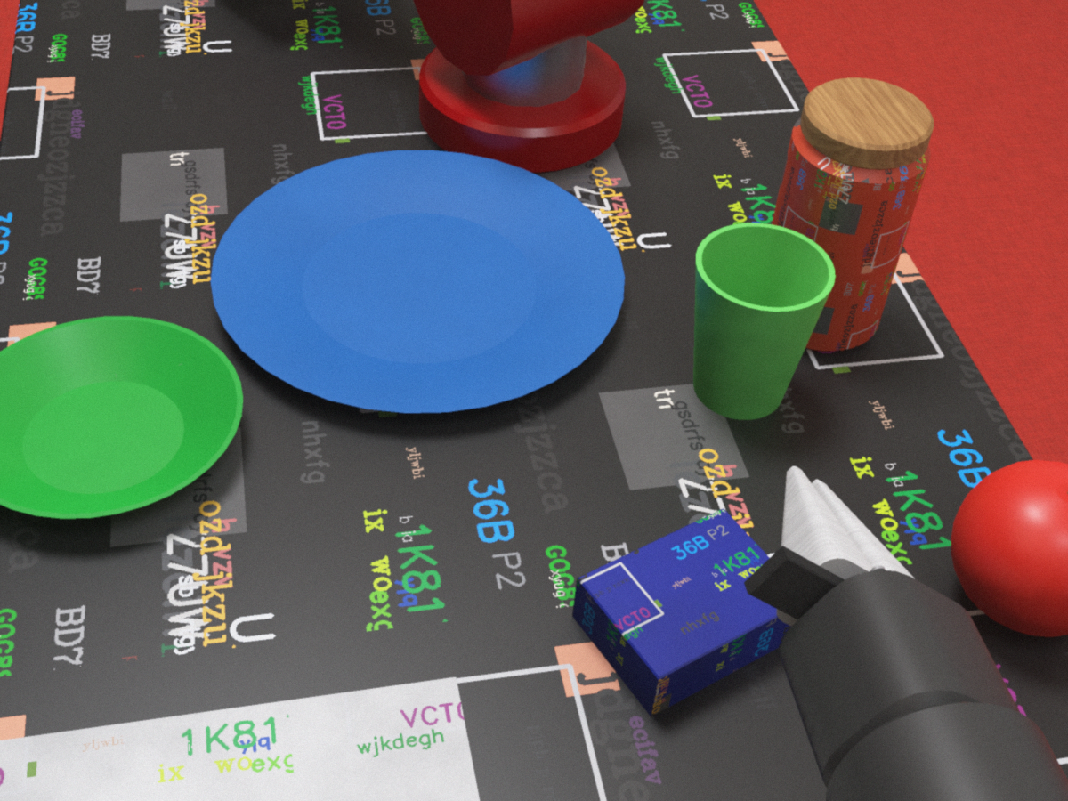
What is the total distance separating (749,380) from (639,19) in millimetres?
437

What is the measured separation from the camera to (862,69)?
7.199 ft

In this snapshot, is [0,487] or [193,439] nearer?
[0,487]

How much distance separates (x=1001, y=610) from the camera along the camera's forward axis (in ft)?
2.05

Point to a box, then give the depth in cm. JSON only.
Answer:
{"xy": [679, 611], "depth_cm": 61.5}

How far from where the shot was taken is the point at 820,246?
73.6 cm

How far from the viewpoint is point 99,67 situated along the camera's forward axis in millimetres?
962

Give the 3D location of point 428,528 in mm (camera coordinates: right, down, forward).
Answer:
(-52, 63, 681)

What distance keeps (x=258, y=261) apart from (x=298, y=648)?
26.8 centimetres

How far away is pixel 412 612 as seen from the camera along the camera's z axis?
0.64 m

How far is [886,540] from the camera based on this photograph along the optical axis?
0.69 metres

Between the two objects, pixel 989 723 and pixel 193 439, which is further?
pixel 193 439

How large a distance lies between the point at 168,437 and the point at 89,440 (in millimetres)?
40

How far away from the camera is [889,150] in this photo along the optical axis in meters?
0.69

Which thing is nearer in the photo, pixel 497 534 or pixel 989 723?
pixel 989 723

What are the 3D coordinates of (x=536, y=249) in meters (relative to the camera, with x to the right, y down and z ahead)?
(0.001, -0.092, 0.833)

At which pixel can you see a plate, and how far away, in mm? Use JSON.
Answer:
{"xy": [417, 281], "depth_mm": 809}

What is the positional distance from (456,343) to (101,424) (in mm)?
196

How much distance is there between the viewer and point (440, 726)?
1.971 feet
